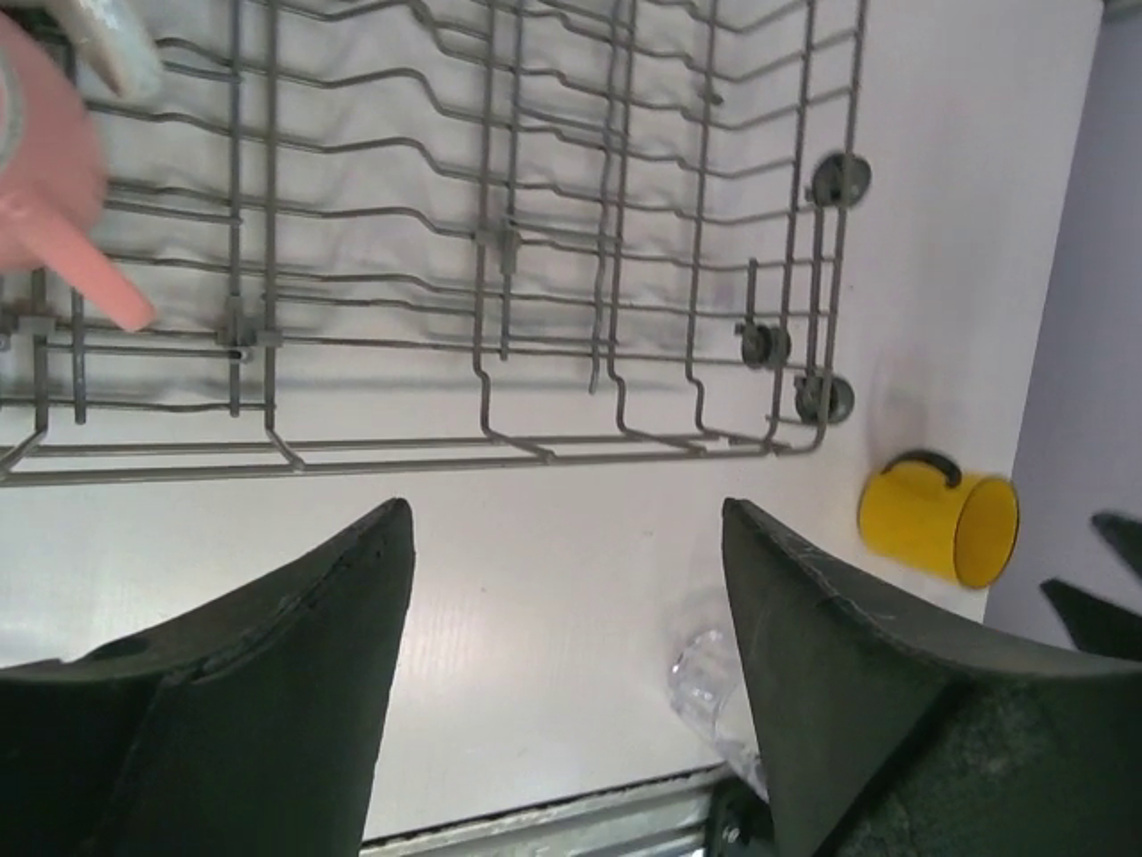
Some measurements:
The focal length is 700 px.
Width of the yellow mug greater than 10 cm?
no
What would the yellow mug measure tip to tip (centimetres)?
12 cm
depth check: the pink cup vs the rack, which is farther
the rack
